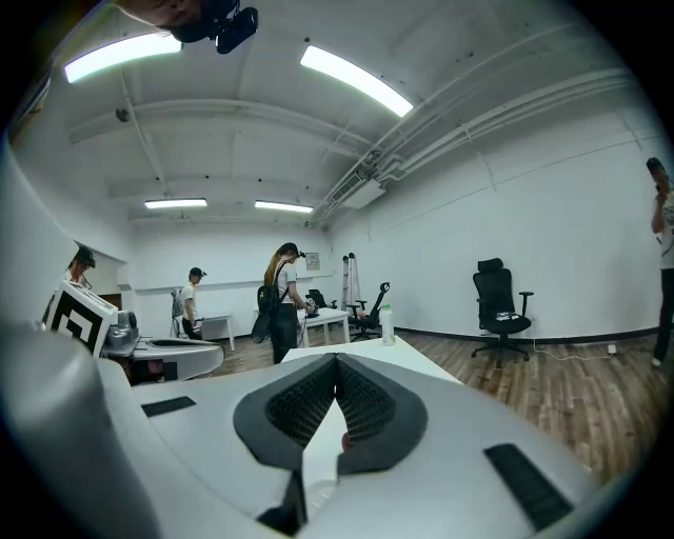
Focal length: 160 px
camera depth of the surface at (349, 193): 2.97 metres
measured depth of the surface at (218, 235): 3.41 metres
range to the surface at (224, 261): 3.47 metres
the surface at (236, 296) depth: 3.57 metres
shallower of the surface at (430, 139) and the surface at (251, 212): the surface at (430, 139)
the surface at (381, 226) distance to camera: 3.34 metres
3D distance between the surface at (381, 226) and the surface at (236, 296): 3.86 metres
